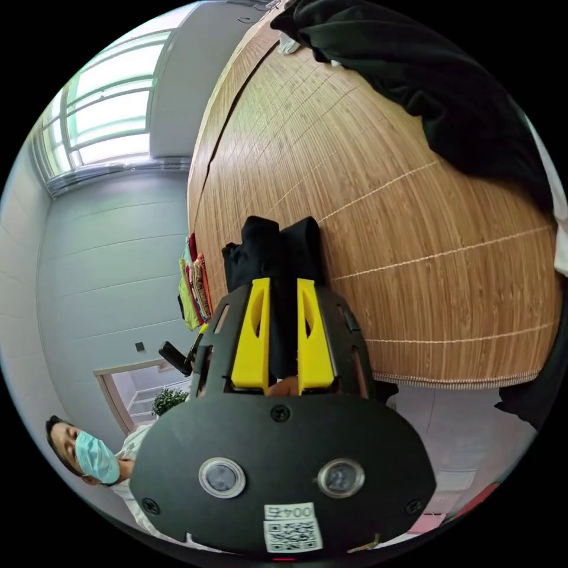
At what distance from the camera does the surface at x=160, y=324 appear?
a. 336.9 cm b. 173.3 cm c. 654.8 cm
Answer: b
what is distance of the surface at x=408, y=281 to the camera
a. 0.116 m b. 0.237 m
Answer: a
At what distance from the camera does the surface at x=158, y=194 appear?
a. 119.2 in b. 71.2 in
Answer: b
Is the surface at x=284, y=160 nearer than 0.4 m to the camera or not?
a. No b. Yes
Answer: b
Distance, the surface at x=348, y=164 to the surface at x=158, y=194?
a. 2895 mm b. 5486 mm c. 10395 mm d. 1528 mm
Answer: a
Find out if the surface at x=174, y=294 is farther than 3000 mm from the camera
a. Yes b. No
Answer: b
